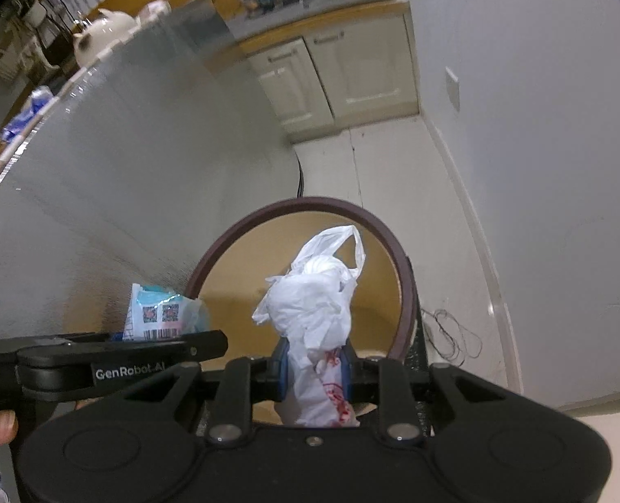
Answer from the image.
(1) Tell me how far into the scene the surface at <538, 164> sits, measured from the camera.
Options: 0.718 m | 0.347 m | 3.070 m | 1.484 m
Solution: 0.347 m
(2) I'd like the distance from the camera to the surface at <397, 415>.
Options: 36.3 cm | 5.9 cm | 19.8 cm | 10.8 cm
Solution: 5.9 cm
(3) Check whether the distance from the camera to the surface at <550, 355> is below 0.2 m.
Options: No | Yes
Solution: No
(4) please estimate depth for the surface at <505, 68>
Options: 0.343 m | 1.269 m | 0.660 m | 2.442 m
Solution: 0.343 m
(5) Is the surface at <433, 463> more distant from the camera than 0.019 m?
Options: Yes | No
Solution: Yes
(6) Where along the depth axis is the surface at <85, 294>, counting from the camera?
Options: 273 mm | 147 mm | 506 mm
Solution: 273 mm
